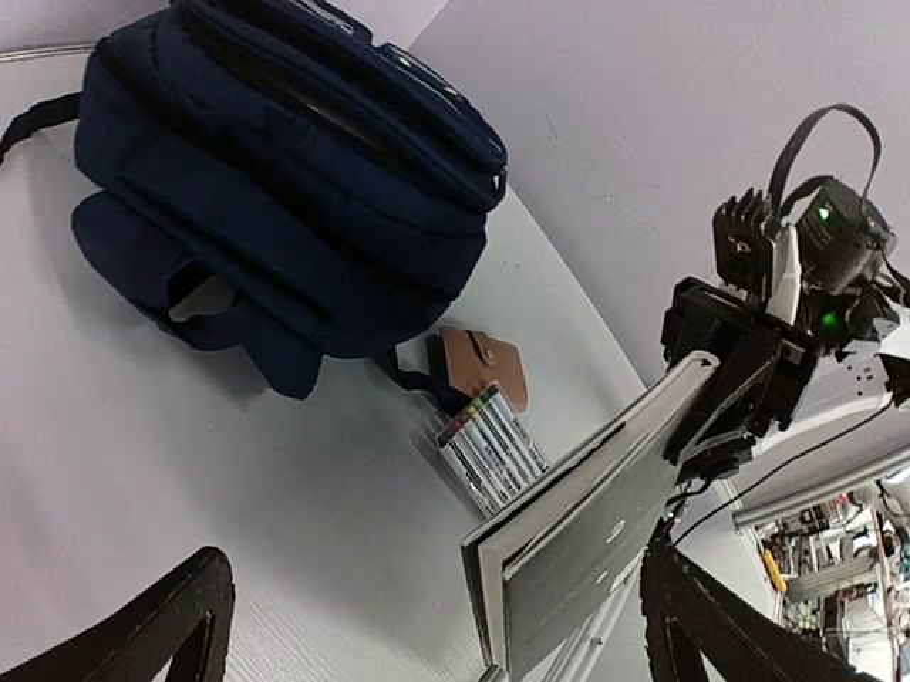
is the bag at x=285, y=185 down or up from the book at x=590, y=547 in the photo? one word answer
up
Against the bag at x=285, y=185, is the book at x=590, y=547 positioned right or left in this shot?
right
